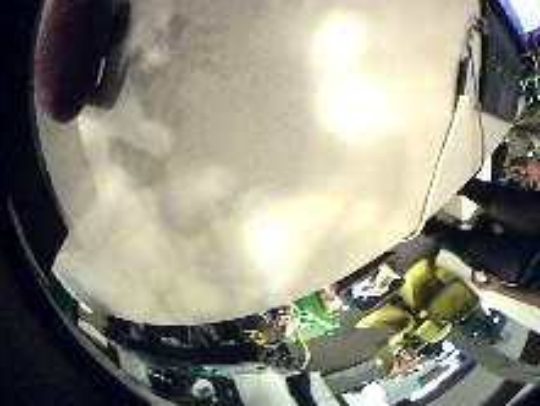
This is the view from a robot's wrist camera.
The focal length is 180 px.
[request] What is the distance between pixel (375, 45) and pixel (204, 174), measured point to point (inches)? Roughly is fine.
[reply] 8
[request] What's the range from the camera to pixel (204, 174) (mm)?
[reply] 171
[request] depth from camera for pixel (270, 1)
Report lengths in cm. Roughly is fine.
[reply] 9
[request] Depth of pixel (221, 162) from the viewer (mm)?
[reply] 166
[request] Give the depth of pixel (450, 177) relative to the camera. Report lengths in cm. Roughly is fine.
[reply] 23
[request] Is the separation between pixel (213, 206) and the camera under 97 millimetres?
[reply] nope
